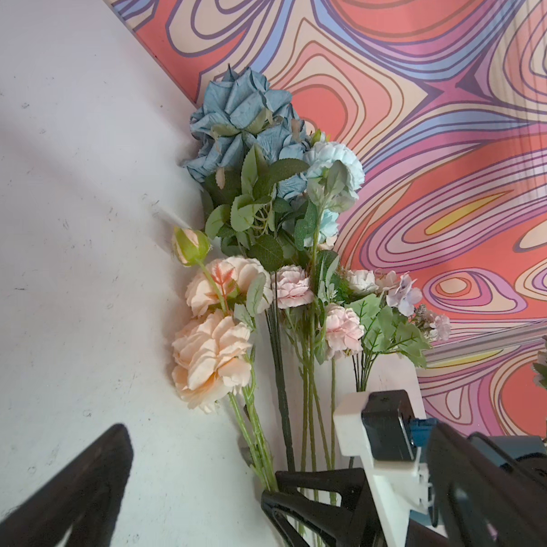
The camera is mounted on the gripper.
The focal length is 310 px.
**How much more forward travel do the fingers need to be level with the green leaf seen at (x=265, y=249)? Use inches. A rough figure will do.**
9 in

**Is the green leaf seen at (x=265, y=249) within 0.7 in of the gripper's line of approach?**
no

